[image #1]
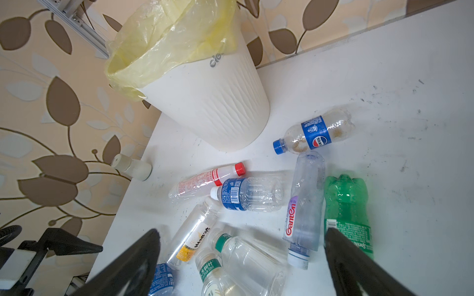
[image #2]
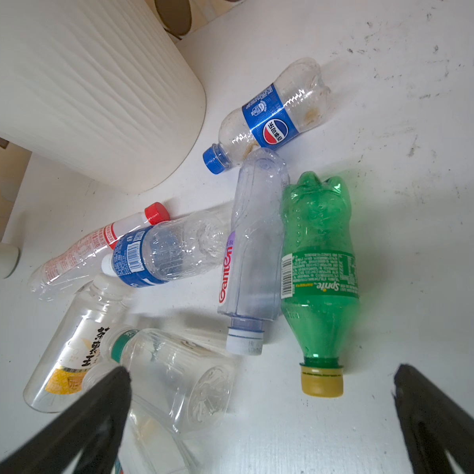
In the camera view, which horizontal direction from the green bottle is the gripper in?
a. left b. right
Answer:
a
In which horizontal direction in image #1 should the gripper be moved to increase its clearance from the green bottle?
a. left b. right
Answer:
a
